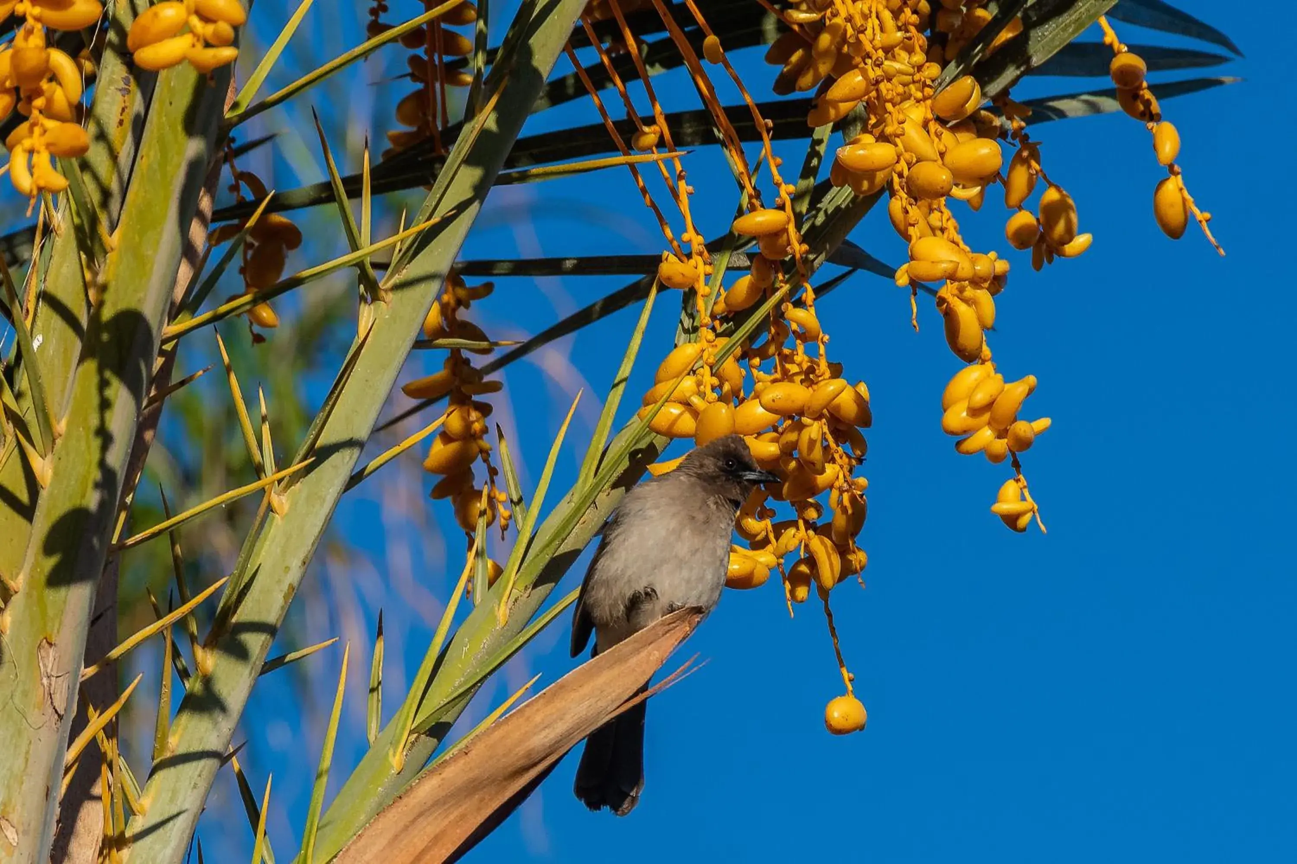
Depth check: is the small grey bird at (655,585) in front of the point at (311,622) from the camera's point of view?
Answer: Yes.
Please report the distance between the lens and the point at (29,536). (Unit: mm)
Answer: 743 mm.
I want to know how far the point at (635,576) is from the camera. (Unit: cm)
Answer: 125.5 cm.
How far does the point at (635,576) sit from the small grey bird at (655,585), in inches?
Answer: 0.5 in.
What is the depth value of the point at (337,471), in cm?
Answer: 80.2 cm.
